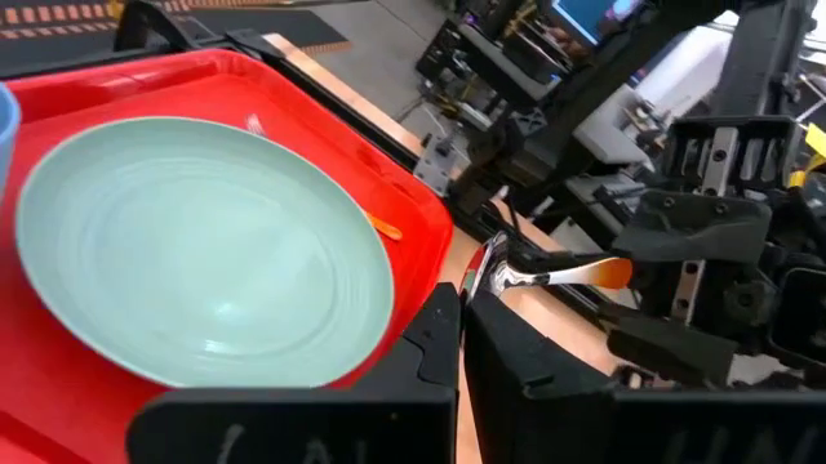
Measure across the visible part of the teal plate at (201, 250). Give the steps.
Physical size: about 24.3 cm
Opposite edges: (20, 251), (385, 251)
Size in the image = 385 - 20 = 365 px
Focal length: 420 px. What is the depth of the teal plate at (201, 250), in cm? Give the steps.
Depth = focal length * physical size / size in the image = 420 * 24.3 / 365 = 28.0 cm
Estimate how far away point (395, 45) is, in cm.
398.5
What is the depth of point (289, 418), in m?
0.04
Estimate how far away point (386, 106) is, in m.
2.84
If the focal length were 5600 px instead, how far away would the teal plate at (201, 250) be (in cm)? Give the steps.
Depth = focal length * physical size / size in the image = 5600 * 24.3 / 365 = 372.8 cm
